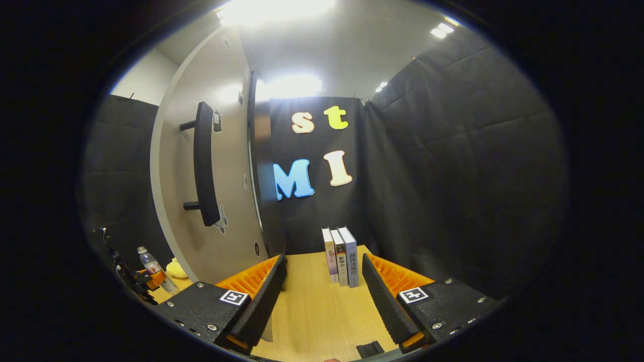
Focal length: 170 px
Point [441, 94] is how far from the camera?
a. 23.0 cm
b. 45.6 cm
b. 45.6 cm
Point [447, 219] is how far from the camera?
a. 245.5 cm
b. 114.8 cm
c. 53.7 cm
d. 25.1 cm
c. 53.7 cm
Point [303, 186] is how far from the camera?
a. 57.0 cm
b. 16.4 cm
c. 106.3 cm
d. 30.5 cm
c. 106.3 cm
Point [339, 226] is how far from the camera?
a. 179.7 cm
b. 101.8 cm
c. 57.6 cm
b. 101.8 cm
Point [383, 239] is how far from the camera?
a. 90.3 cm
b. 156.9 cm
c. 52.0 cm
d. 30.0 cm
a. 90.3 cm
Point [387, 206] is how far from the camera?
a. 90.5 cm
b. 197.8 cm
a. 90.5 cm
